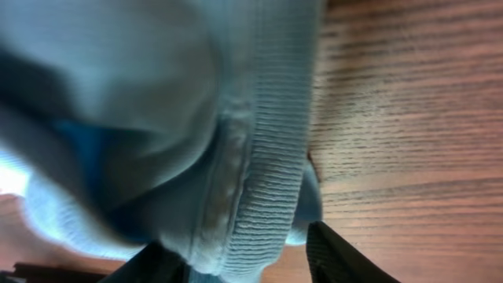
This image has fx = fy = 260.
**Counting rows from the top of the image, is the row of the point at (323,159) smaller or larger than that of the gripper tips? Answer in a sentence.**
The row number is smaller for the point at (323,159).

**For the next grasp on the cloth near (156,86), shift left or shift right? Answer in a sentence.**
For the cloth near (156,86), it's left.

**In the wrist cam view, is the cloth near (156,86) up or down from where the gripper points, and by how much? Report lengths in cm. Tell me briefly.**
5.2 centimetres up.

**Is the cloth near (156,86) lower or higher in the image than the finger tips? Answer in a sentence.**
The cloth near (156,86) is higher in the image.

